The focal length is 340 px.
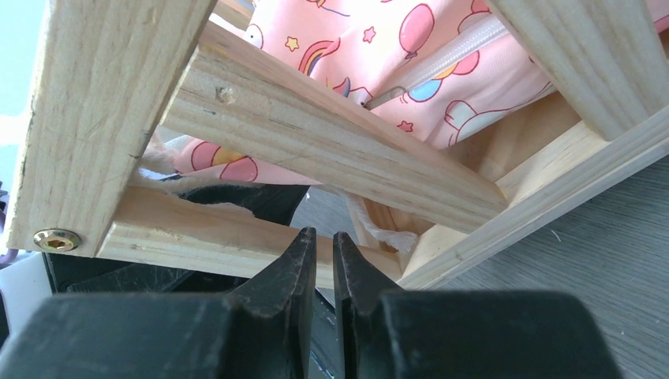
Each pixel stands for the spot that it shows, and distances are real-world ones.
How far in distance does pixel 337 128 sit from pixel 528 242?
8.90 inches

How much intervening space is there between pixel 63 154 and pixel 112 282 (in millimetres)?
88

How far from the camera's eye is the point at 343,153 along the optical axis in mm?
111

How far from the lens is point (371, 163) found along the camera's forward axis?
119 millimetres

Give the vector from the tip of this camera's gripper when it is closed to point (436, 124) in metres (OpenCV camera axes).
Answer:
(0.053, -0.051, 0.011)

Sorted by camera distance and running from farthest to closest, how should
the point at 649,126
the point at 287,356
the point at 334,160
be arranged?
the point at 649,126 → the point at 334,160 → the point at 287,356

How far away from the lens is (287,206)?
0.591 ft

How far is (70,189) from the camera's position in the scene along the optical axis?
0.10 m

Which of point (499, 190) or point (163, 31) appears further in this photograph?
point (499, 190)

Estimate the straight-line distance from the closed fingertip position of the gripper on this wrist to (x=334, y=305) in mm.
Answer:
287

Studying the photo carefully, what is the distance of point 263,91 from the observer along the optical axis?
89 mm

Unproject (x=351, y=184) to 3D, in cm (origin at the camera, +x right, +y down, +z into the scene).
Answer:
(0.8, -0.3, 12.3)

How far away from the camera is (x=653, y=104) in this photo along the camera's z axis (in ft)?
0.41

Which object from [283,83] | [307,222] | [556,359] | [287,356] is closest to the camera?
[556,359]

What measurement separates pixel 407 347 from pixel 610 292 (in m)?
0.26

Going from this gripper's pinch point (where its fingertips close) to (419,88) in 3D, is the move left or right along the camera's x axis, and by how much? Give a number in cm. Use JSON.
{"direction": "right", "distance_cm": 4.3}

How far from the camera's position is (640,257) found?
210mm

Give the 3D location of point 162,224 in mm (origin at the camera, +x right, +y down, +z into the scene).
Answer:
(-61, 11, 124)

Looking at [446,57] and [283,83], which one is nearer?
[283,83]

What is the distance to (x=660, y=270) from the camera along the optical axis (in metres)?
0.20

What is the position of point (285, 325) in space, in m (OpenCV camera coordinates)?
(-0.008, 0.024, 0.062)

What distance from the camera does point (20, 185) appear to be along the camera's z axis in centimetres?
9.3

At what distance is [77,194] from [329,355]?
0.36 metres

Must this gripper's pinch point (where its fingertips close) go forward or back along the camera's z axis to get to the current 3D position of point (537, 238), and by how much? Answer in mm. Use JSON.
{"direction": "forward", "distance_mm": 108}

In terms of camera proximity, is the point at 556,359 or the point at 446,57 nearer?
the point at 556,359

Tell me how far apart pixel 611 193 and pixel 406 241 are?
0.491 feet

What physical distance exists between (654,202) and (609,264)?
0.05 meters
